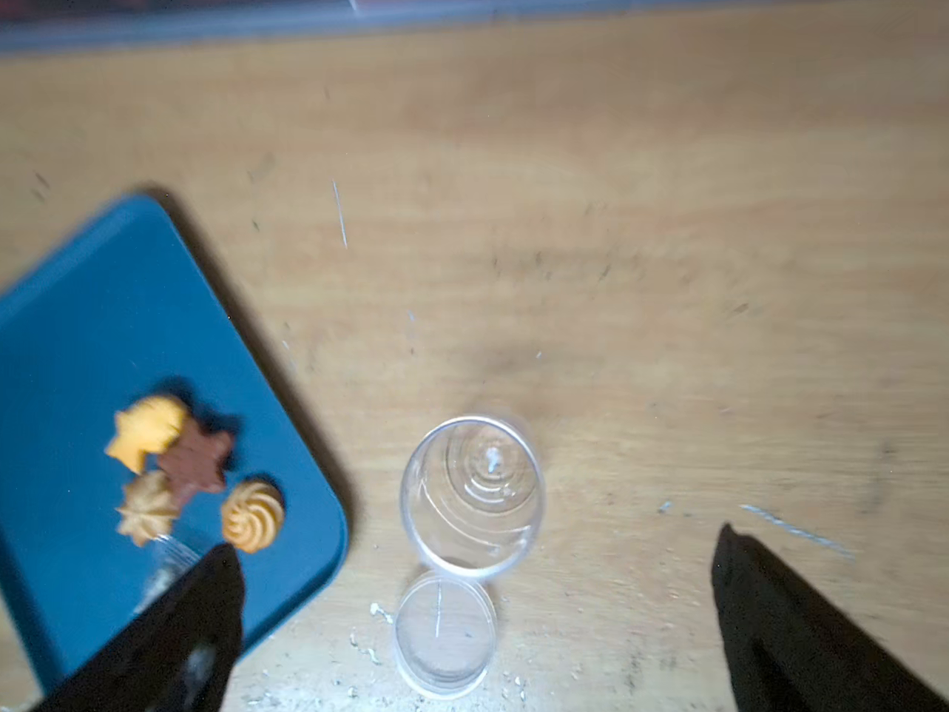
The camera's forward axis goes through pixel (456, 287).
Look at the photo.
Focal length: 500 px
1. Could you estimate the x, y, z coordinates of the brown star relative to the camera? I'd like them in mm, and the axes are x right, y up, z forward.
(-187, -108, 335)
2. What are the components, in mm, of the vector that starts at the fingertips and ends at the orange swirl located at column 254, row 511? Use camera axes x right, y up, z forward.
(-144, -89, 232)
